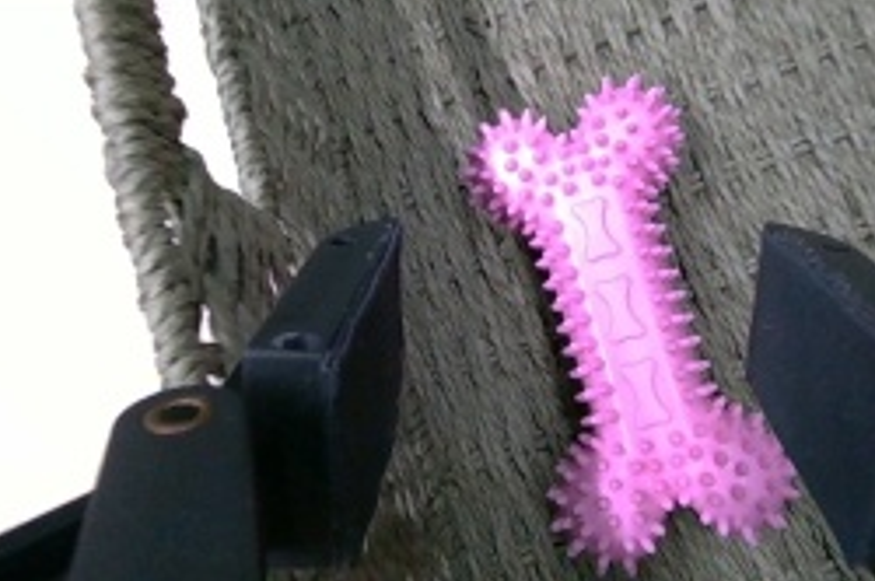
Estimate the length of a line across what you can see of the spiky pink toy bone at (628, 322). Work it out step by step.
Real size ≈ 9.5 cm
Opposite edges: (577, 121), (676, 507)
Apparent size = √((676 − 577)² + (507 − 121)²) = 398 px
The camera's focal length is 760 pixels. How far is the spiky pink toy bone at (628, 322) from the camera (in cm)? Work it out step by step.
Distance = focal length × real size ÷ apparent size = 760 × 9.5 ÷ 398 = 18.1 cm
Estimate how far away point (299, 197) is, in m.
0.180
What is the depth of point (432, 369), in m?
0.215
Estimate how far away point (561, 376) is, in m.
0.209
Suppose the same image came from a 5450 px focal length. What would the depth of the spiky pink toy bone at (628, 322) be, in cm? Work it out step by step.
Distance = focal length × real size ÷ apparent size = 5450 × 9.5 ÷ 398 = 130.1 cm
